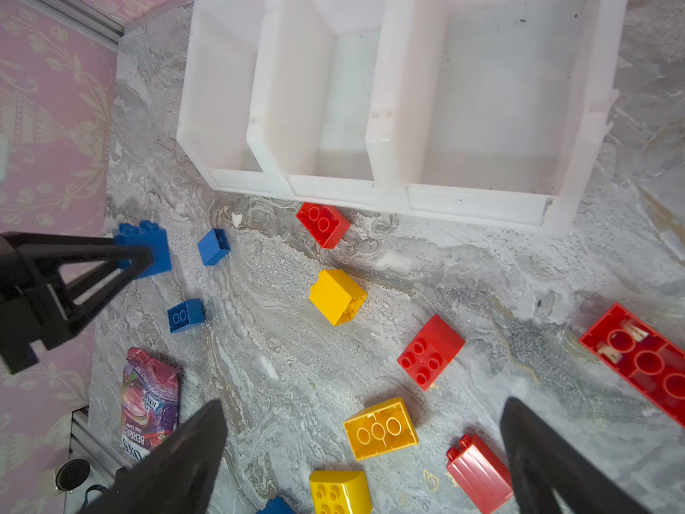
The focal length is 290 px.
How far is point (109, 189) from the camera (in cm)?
55.0
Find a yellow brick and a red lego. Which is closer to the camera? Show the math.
Yellow brick: pixel (339, 489), depth: about 26.8 cm
Red lego: pixel (653, 365), depth: about 17.0 cm
Comparison: 17.0 < 26.8
Closer: red lego
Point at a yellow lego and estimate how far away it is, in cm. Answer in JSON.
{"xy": [379, 429], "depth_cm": 25.1}
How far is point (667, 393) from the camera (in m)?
0.17
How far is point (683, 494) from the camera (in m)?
0.18
